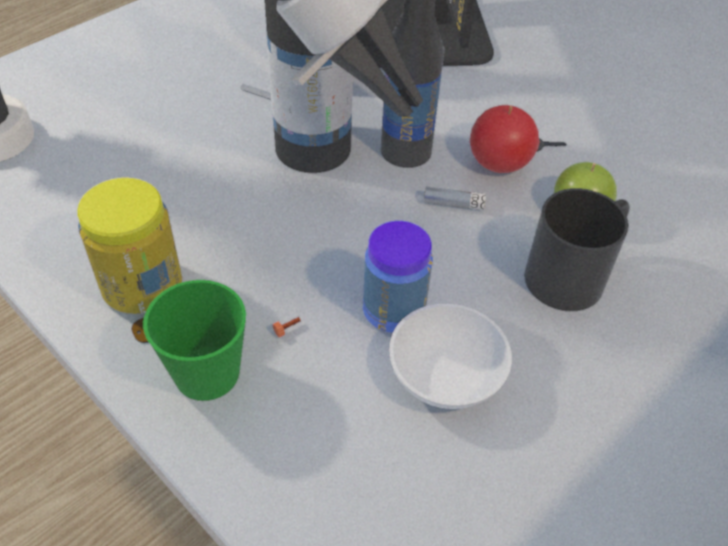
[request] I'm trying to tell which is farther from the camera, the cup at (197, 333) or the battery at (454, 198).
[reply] the battery
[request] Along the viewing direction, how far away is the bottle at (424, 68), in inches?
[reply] about 31.9 inches
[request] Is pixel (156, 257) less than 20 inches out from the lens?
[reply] nope
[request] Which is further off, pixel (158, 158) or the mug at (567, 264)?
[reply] pixel (158, 158)
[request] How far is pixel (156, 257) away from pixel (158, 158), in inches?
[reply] about 8.9 inches
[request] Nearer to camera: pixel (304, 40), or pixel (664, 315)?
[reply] pixel (304, 40)
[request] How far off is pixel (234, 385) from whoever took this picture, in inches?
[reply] about 28.3 inches
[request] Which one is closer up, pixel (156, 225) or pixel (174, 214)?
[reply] pixel (156, 225)
